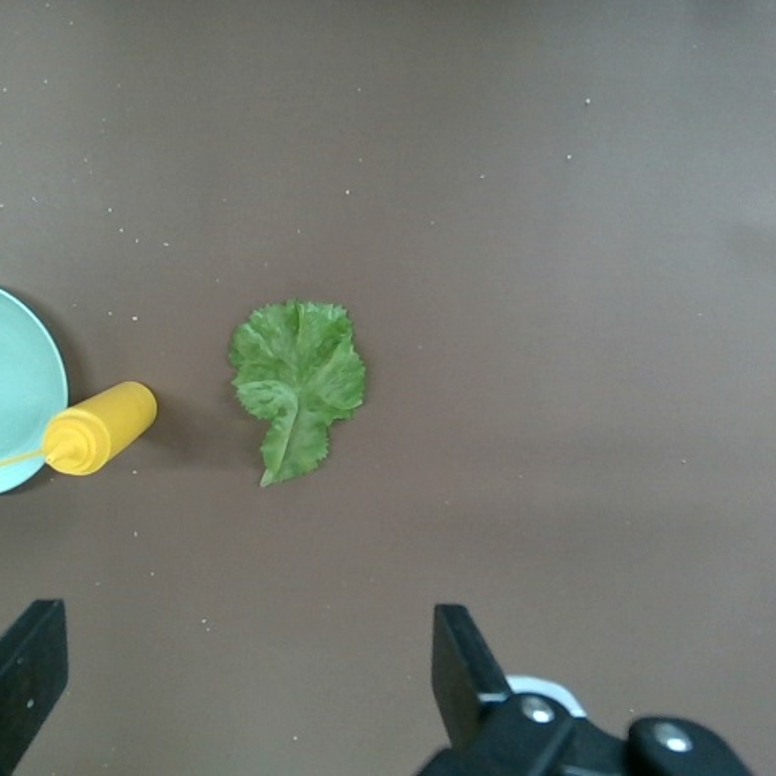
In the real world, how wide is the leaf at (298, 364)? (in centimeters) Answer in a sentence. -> The real-world width of the leaf at (298, 364) is close to 11.1 cm.
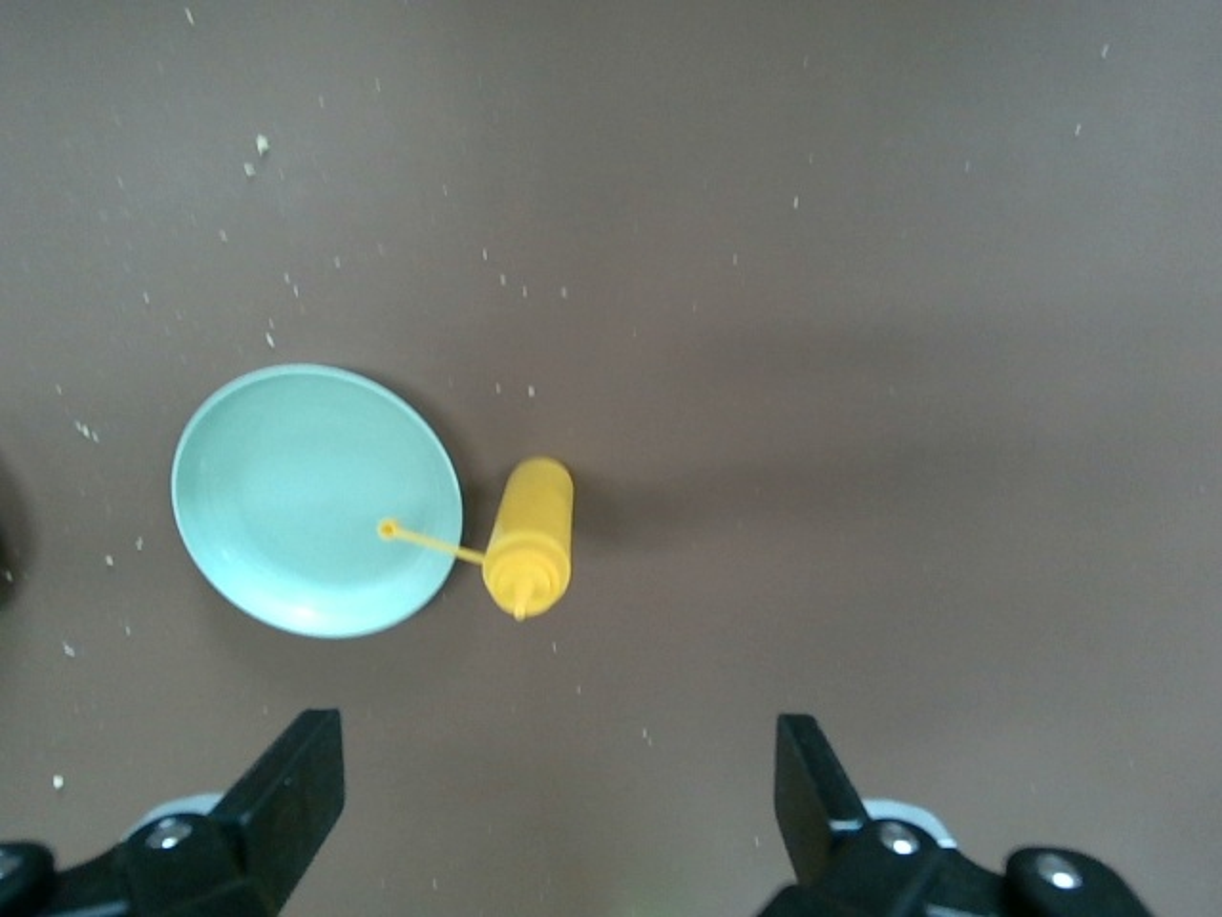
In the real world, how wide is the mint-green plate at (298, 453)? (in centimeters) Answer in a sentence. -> The real-world width of the mint-green plate at (298, 453) is close to 19.7 cm.
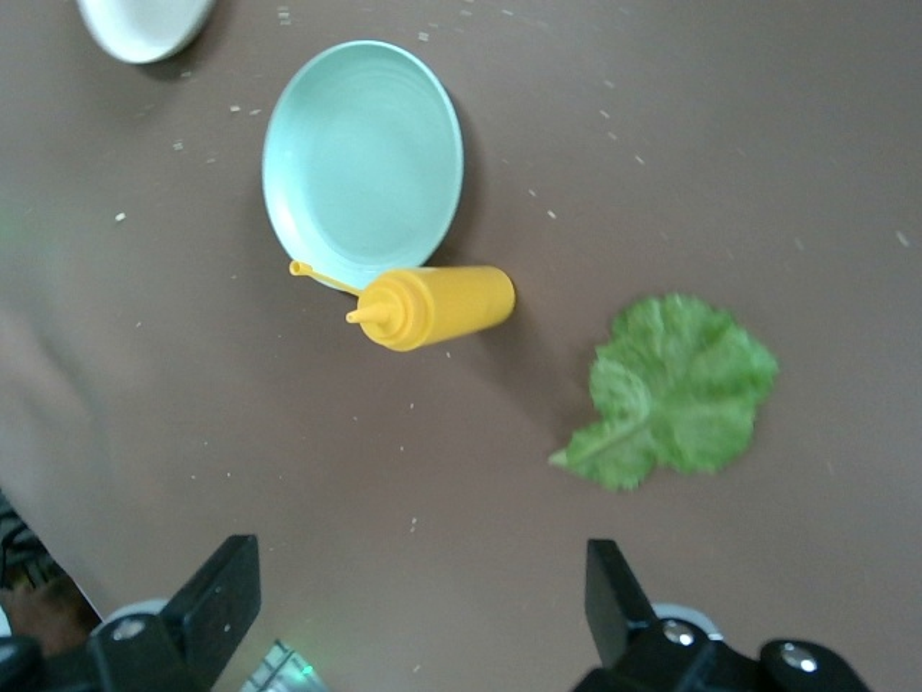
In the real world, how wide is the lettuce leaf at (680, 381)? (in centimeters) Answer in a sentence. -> The real-world width of the lettuce leaf at (680, 381) is close to 11.3 cm.
